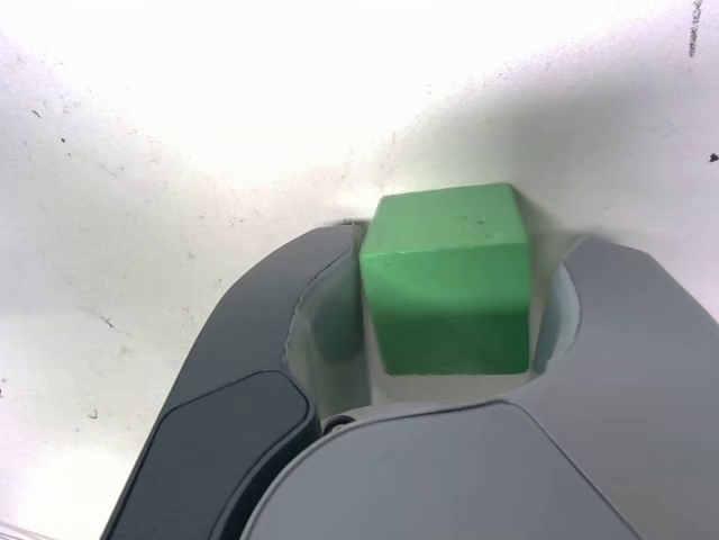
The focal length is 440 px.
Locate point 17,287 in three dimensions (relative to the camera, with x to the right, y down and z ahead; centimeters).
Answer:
(-15.3, 0.8, 19.7)

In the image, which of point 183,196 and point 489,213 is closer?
point 489,213

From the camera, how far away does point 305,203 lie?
14.7 cm

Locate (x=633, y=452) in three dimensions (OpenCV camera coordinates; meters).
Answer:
(0.034, 0.022, 0.053)

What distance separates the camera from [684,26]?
0.104 metres

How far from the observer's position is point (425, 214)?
0.119m

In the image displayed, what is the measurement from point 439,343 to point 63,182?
0.491 ft

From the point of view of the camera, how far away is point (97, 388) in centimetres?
22.4

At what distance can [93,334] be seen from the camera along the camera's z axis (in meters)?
0.203

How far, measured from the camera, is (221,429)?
6.7 cm

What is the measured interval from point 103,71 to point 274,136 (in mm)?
58

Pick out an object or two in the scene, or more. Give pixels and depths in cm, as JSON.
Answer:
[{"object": "green cube", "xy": [448, 282], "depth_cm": 10.3}]

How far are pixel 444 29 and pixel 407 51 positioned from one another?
0.011m

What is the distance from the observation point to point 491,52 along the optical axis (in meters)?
0.114

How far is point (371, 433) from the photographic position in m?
0.060

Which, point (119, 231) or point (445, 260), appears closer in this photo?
point (445, 260)

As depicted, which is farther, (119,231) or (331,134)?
(119,231)

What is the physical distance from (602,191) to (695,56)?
37 mm
